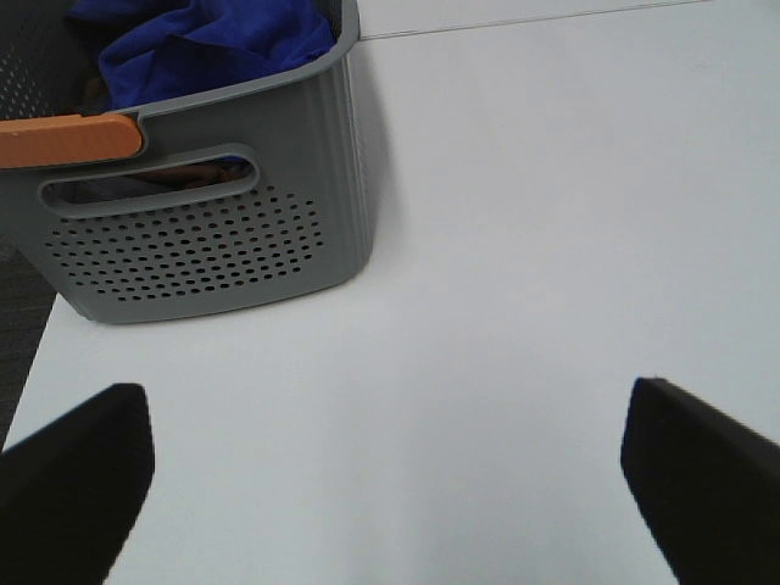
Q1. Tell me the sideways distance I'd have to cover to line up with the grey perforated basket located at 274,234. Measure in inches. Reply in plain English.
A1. Close to 2.8 inches left.

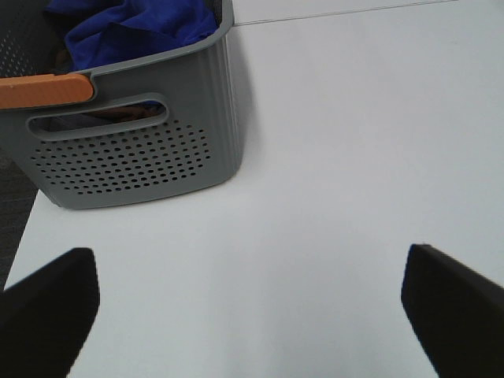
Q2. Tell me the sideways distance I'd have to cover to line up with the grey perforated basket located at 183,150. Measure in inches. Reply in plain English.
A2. Close to 2.5 inches left.

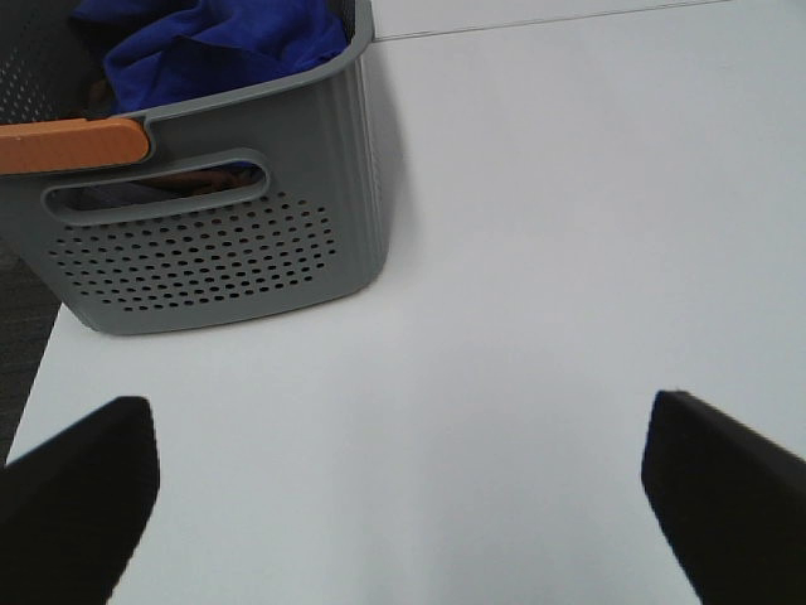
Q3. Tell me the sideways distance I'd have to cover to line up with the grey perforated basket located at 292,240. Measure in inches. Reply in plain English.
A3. Close to 2.6 inches left.

